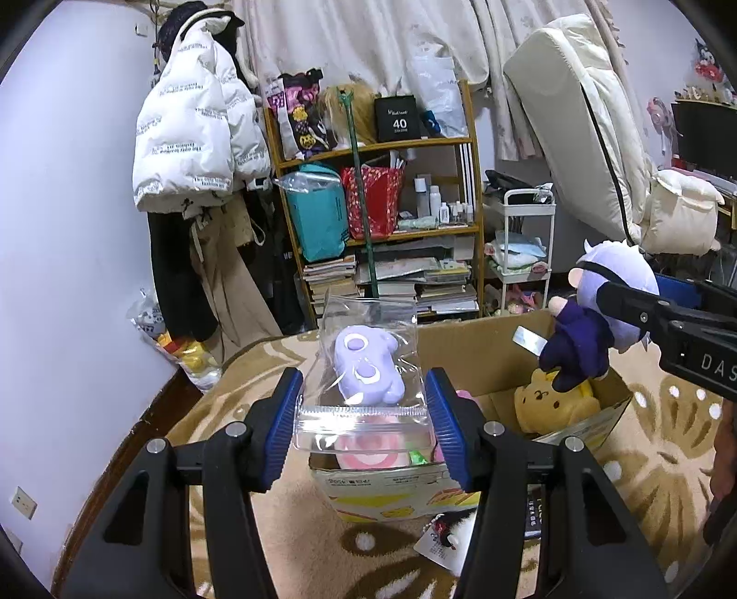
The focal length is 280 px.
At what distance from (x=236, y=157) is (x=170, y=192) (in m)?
0.276

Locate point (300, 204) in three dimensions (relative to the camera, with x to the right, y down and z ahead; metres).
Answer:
(-0.208, -0.311, 0.865)

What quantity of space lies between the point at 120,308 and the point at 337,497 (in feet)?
3.390

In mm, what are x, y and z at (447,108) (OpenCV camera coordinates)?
(280, -648, 773)

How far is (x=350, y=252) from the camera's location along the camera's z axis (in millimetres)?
1019

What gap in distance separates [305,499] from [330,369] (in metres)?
0.203

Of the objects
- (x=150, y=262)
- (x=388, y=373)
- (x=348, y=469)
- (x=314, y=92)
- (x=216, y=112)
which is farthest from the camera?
(x=150, y=262)

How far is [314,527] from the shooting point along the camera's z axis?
0.197 metres

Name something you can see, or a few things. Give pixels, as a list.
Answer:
- clear zip bag (369, 363)

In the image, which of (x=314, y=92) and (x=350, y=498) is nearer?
(x=350, y=498)

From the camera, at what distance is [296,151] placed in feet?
2.785

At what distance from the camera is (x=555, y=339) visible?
14.0cm

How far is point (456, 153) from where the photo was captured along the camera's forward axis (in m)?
1.032

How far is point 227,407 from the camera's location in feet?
1.221

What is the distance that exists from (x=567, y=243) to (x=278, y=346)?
141.9 cm

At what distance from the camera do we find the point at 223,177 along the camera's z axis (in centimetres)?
62.6

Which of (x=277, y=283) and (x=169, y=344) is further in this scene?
(x=277, y=283)

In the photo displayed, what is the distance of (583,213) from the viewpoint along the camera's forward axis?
2.434 ft
